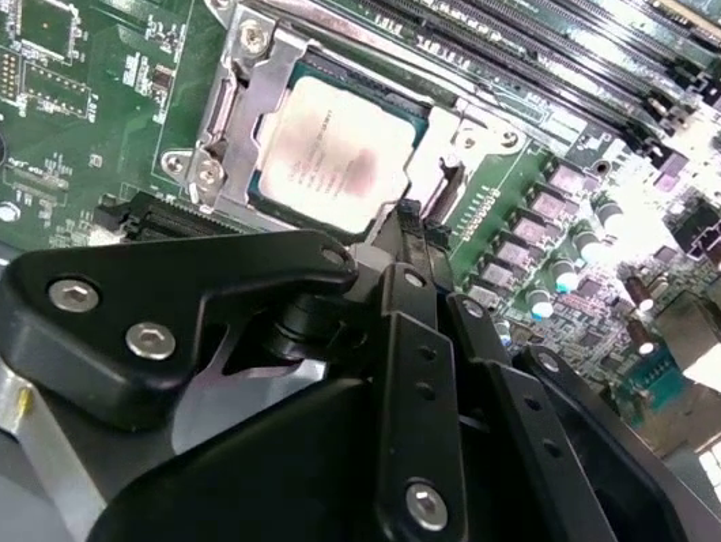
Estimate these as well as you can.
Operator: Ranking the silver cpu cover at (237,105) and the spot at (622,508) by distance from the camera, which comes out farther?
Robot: The silver cpu cover at (237,105)
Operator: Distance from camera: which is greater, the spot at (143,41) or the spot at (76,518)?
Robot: The spot at (143,41)
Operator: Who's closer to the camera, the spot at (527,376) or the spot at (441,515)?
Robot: The spot at (441,515)
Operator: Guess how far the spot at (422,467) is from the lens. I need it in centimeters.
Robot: 6.7 cm
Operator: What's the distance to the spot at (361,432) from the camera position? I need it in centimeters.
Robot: 7.8 cm
